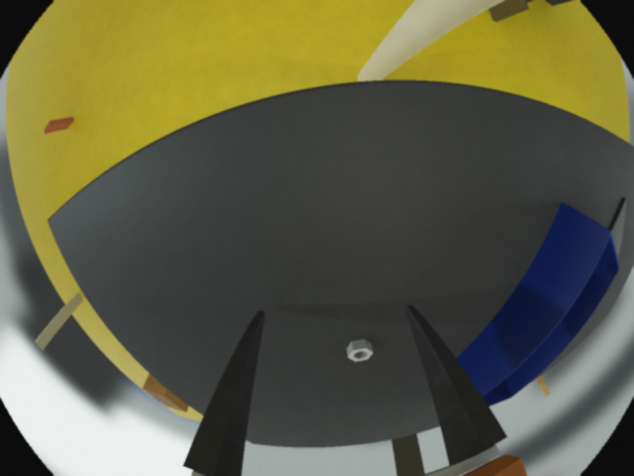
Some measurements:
- depth of the bin at pixel (541,305)
Give it in meters.
- That's 0.098 m.
- what is distance of the nut at pixel (360,346) to the camera
Give it in meters.
- Depth: 0.139 m.
- Please determine whether the spot at (268,57) is closer to the camera than the spot at (187,283). Write 1 for yes and 0 for no.
- 0
